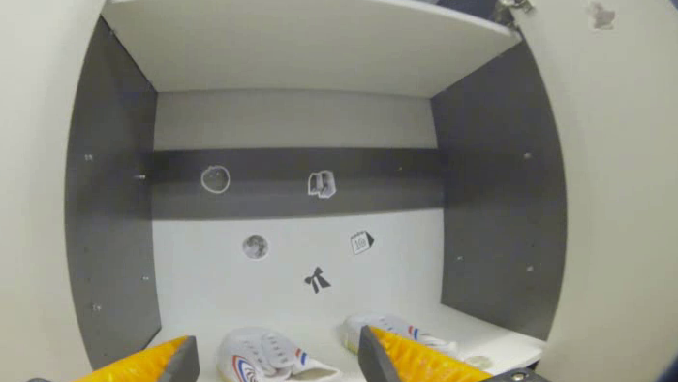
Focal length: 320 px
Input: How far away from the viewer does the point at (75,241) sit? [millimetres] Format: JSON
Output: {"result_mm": 206}
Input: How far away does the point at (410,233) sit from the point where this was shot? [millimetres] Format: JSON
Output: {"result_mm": 565}
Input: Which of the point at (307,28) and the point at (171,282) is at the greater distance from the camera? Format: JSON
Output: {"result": "point at (171,282)"}
